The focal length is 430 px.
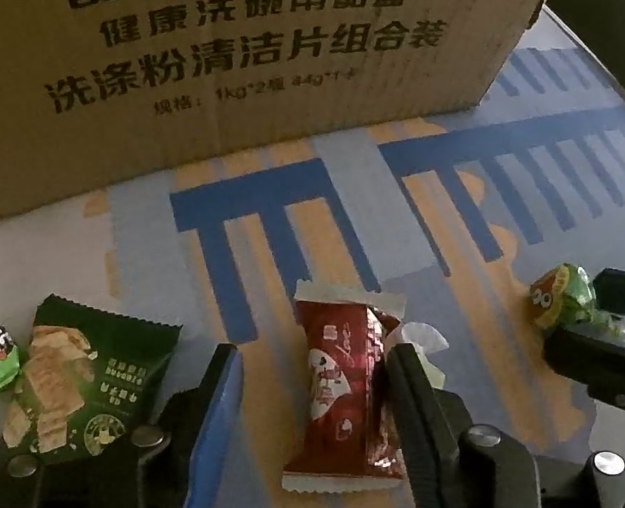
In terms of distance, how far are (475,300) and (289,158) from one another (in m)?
0.090

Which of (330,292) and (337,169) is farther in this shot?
(337,169)

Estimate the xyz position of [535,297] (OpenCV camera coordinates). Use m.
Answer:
(0.084, 0.017, 0.148)

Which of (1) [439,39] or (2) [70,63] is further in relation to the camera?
(1) [439,39]

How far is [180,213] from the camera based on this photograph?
154 mm

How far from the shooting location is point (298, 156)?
0.556ft

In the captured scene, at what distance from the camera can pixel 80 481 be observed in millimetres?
71

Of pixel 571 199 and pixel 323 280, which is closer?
pixel 323 280

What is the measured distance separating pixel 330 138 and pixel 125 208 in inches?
3.43

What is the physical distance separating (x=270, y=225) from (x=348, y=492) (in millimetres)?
95

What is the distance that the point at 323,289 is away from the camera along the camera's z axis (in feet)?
0.441

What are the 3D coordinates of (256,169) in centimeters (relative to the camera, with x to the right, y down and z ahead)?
(-2.2, -3.3, 16.5)

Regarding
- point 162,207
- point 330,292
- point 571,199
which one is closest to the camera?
point 330,292

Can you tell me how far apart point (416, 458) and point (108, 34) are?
12.5 cm

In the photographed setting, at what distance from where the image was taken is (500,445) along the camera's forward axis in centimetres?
7.0

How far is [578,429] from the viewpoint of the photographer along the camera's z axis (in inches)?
5.13

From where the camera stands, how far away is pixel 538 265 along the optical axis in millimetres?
159

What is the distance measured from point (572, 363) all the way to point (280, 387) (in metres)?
0.100

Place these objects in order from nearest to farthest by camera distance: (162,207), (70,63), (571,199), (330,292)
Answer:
(70,63) < (330,292) < (162,207) < (571,199)

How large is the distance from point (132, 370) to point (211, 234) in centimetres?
5.6

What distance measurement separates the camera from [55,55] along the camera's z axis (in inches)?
3.62

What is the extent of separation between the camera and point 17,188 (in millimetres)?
130

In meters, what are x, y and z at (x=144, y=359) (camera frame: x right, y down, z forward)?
(-0.051, 0.032, 0.122)
